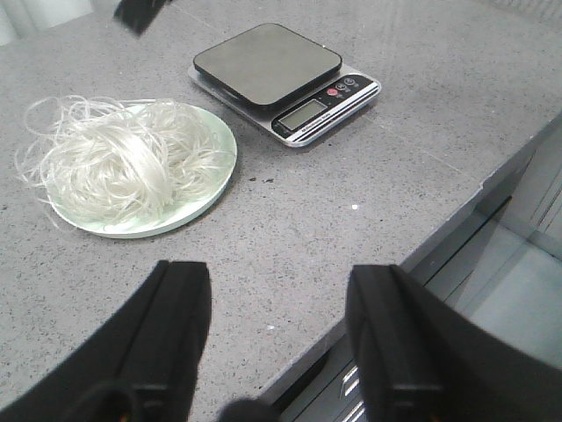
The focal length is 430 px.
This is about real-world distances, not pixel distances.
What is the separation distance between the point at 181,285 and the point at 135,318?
1.4 centimetres

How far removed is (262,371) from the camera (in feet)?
0.99

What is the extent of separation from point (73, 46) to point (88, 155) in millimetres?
354

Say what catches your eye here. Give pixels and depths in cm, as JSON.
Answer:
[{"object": "vermicelli", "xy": [118, 163], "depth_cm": 36.3}]

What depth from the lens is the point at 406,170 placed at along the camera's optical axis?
425 millimetres

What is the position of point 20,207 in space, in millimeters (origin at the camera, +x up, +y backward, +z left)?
(-15, -423, 254)

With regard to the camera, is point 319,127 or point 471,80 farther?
point 471,80

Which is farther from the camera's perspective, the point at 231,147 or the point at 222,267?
the point at 231,147

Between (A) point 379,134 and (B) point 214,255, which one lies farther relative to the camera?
(A) point 379,134

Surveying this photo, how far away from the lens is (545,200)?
4.216 ft

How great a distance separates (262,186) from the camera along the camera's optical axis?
422 mm

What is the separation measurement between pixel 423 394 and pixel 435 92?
1.590 ft

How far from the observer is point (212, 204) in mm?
411

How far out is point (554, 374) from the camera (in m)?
0.07

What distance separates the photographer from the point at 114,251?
1.248ft

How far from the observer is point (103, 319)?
1.105 feet

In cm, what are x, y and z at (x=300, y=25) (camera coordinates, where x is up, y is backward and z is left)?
(24.9, -64.8, -2.9)
